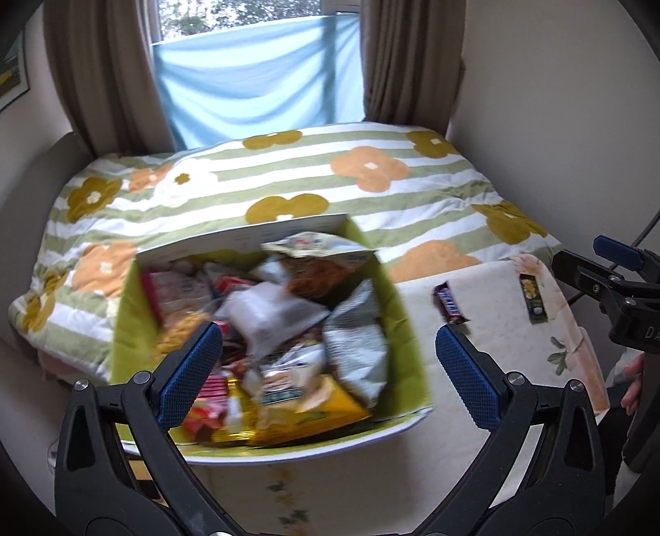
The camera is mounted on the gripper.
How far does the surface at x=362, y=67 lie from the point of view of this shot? ~99.1cm
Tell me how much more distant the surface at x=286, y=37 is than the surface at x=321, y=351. ~68.3cm
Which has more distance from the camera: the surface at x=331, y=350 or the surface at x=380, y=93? The surface at x=380, y=93
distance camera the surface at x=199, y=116 ~111.2cm
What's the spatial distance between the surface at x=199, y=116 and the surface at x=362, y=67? ~89.4cm
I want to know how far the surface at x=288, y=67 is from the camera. ~103.9cm
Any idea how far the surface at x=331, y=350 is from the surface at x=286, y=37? ~136.3cm
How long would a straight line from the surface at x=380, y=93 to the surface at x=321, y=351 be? ~127.5cm
